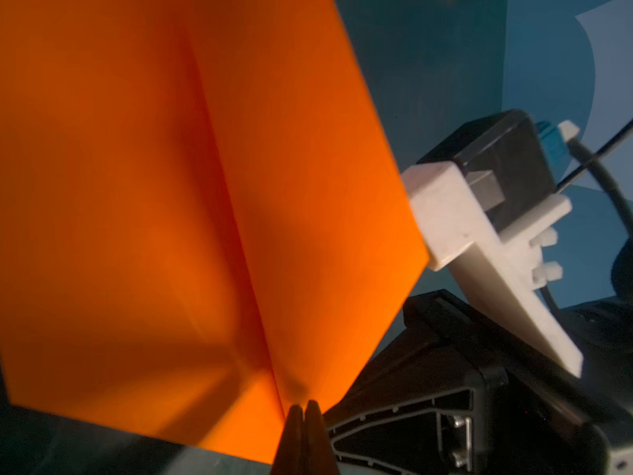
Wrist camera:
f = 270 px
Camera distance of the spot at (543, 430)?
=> 9.8 cm.
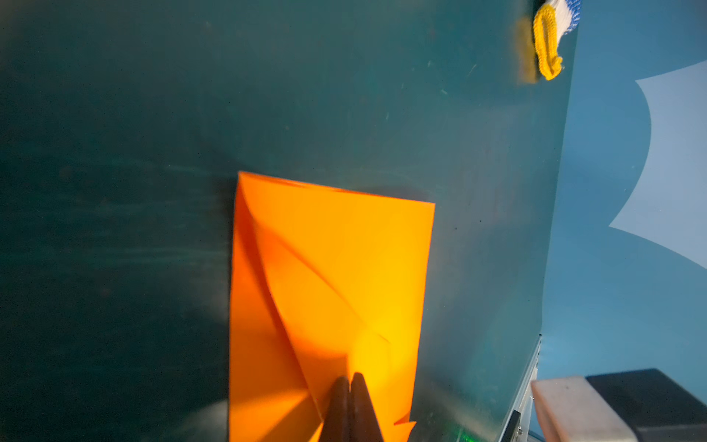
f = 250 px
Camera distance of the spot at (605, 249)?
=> 43.0 cm.
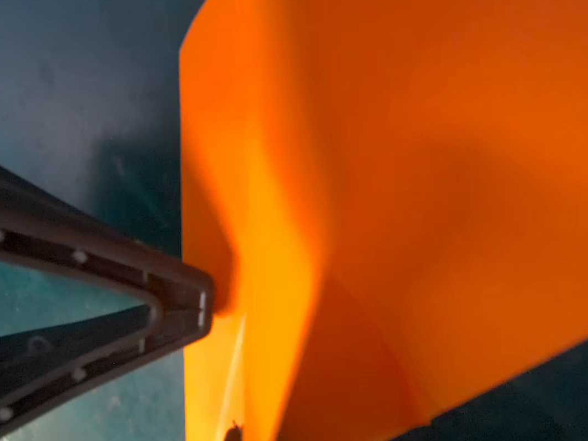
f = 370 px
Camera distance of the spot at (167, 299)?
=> 8.5 cm.
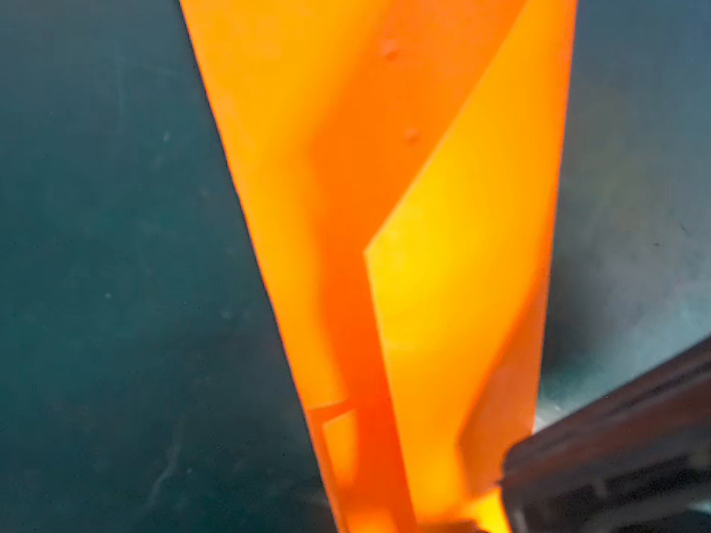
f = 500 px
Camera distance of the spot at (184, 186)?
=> 9.4 cm.
